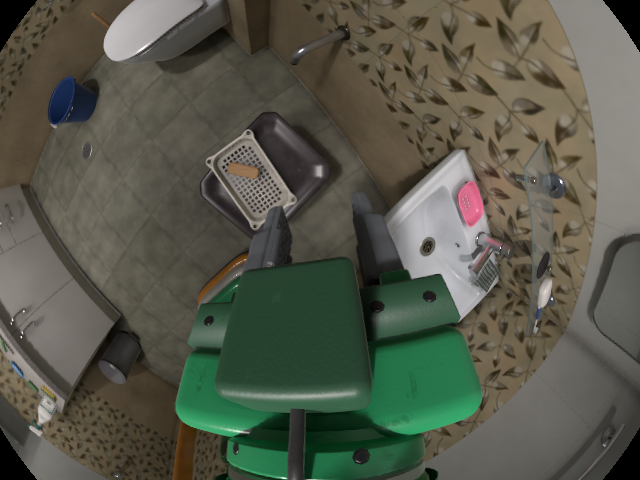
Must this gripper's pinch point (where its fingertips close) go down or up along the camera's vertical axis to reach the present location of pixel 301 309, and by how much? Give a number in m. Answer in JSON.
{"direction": "down", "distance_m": 0.032}

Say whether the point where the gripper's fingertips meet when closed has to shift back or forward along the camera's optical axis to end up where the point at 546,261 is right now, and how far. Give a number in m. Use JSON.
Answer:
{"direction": "forward", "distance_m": 0.153}

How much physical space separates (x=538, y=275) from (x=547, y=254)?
5.1 cm

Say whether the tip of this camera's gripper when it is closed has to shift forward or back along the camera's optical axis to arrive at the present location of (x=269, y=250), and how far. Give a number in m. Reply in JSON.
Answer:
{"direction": "back", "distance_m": 0.042}

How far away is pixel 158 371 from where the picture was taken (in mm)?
1353

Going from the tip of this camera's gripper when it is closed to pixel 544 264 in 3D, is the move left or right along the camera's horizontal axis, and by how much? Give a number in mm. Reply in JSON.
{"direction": "right", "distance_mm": 491}

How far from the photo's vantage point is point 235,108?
953 mm

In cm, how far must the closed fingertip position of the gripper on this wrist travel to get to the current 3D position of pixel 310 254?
114.7

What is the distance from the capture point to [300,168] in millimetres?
677

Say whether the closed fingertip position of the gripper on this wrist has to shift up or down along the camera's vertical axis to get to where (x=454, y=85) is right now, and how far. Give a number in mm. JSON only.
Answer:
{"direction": "up", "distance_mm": 309}

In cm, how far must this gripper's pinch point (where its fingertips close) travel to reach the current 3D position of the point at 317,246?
113.6

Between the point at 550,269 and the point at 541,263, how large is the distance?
0.031 metres

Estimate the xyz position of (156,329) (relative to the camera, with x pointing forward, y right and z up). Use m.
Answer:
(1.233, -1.192, -0.652)

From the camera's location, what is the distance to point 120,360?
3.122 feet

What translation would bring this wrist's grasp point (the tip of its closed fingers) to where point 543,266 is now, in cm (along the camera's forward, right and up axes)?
(15.4, 48.8, -7.5)

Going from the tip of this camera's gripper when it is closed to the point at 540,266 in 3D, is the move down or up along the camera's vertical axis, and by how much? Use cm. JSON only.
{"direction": "down", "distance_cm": 7.4}

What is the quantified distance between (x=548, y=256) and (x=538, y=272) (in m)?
0.049

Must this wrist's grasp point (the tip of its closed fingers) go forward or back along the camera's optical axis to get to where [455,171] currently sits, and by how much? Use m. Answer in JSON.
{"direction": "forward", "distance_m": 0.315}

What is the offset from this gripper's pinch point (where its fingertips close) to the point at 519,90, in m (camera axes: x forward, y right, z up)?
(0.049, 0.338, 0.236)

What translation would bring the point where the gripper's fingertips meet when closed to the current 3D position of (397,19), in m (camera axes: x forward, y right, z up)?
(0.131, 0.165, 0.453)
